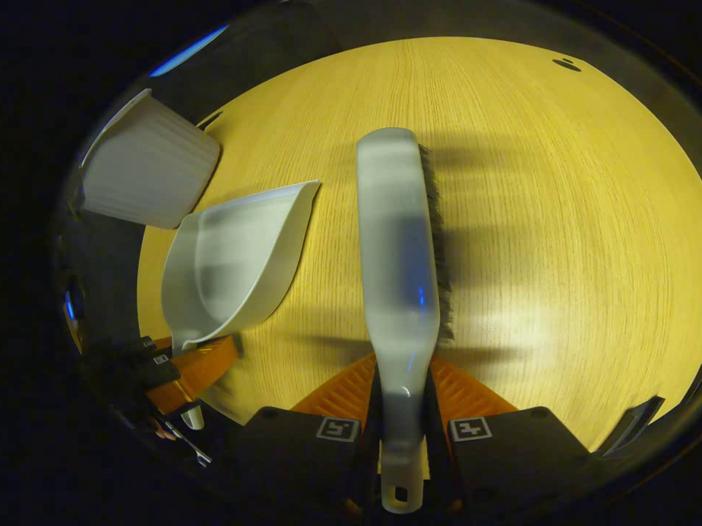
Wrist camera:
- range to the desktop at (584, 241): 10 centimetres
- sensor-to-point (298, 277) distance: 19 centimetres
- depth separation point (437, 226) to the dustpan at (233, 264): 8 centimetres
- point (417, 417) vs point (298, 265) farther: point (298, 265)
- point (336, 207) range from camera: 19 centimetres
